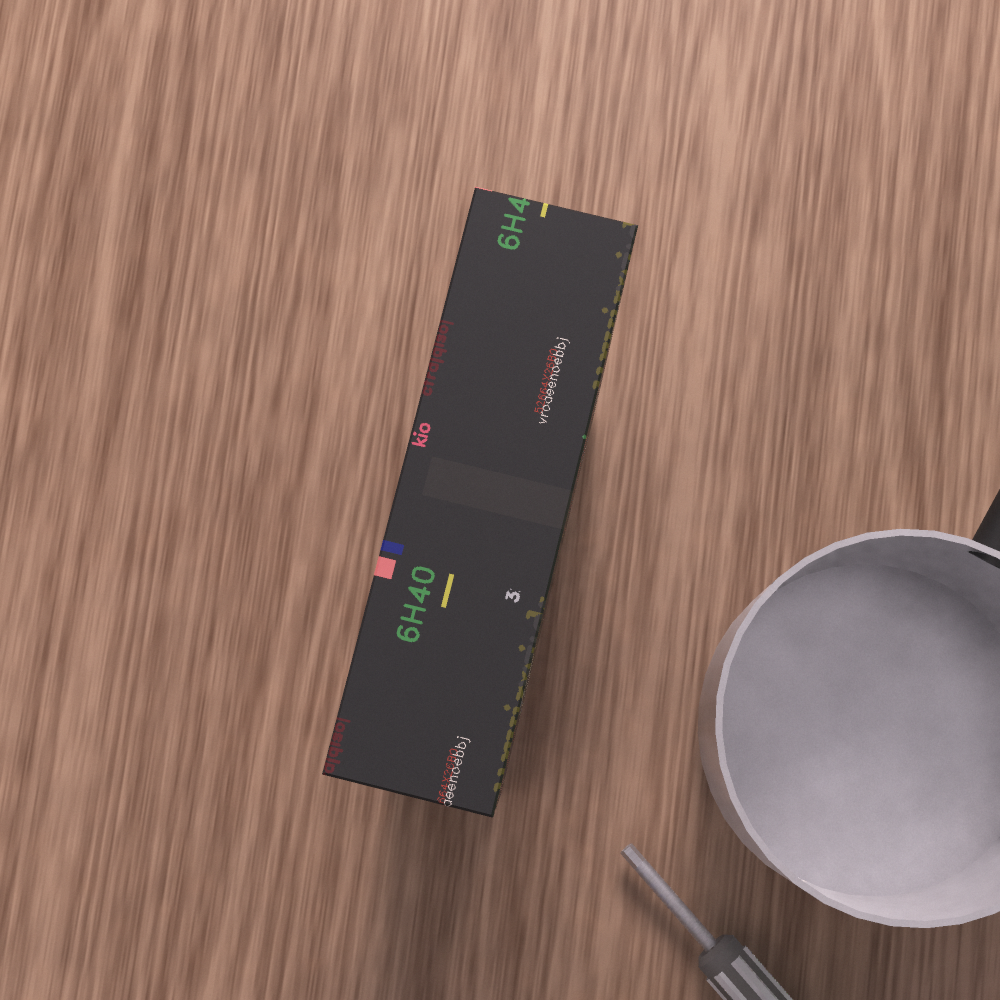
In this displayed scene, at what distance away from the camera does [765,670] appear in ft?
2.70

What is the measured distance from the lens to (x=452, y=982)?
0.81m

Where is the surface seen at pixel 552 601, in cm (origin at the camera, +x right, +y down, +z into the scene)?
(2.6, 5.0, 83.3)

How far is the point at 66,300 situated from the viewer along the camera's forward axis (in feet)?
2.81

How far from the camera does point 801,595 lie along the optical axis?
82.9 centimetres

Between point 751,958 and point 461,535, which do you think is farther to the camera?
point 751,958

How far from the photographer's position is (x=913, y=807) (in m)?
0.81

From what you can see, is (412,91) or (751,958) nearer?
(751,958)

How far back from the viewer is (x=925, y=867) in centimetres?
80.9

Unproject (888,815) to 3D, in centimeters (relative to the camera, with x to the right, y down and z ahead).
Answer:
(18.6, 15.1, 81.3)

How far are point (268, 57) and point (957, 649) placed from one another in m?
0.46

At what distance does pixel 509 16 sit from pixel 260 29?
0.423 ft

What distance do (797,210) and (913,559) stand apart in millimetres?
191

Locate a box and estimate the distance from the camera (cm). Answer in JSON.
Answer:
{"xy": [482, 504], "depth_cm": 53.3}

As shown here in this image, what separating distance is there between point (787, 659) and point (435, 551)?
339mm

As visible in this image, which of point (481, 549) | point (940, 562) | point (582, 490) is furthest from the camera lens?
point (582, 490)

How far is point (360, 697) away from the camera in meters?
0.53

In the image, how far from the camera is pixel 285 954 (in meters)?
0.81
